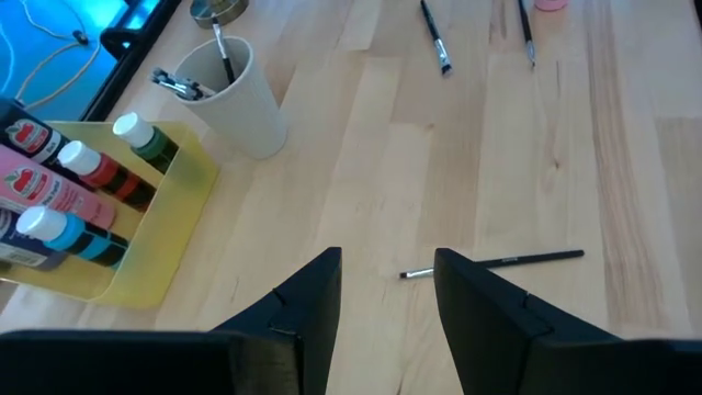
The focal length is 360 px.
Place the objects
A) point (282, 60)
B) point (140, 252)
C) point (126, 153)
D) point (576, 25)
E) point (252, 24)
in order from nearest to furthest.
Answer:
1. point (140, 252)
2. point (576, 25)
3. point (126, 153)
4. point (282, 60)
5. point (252, 24)

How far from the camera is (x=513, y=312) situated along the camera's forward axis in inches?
2.61

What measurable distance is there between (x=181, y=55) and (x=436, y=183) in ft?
1.498

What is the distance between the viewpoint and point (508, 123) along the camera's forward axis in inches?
13.40

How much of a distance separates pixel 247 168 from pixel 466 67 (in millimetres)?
267

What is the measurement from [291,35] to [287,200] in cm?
26.7

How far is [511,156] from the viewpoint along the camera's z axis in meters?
0.324

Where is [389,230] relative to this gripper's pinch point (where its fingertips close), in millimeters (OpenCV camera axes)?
(22, 8, 210)

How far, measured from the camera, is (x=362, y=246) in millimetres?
320

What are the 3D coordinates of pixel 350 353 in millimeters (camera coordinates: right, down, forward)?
(-3, 121, 280)

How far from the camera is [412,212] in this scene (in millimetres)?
323

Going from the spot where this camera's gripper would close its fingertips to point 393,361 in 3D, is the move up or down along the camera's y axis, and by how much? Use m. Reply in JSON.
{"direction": "down", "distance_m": 0.103}

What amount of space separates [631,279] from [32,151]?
0.565 meters

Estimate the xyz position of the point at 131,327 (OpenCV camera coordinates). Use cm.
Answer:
(-21.7, 12.3, 34.2)

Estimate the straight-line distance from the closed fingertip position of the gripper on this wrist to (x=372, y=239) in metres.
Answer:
0.211

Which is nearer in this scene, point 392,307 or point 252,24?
point 392,307

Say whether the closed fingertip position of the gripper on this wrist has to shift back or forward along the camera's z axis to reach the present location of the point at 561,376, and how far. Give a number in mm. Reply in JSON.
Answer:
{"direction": "back", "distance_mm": 59}

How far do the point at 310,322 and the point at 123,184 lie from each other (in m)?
0.383

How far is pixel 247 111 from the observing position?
12.98 inches

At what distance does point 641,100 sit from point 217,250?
42.3 centimetres

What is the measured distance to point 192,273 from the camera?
13.89 inches

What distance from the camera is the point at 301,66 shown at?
0.458 metres

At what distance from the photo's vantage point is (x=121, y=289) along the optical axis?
0.297m

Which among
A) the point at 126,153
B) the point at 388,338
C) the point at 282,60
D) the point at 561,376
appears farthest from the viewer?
the point at 282,60

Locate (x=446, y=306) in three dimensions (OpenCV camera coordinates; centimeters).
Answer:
(2.5, 2.8, 9.4)
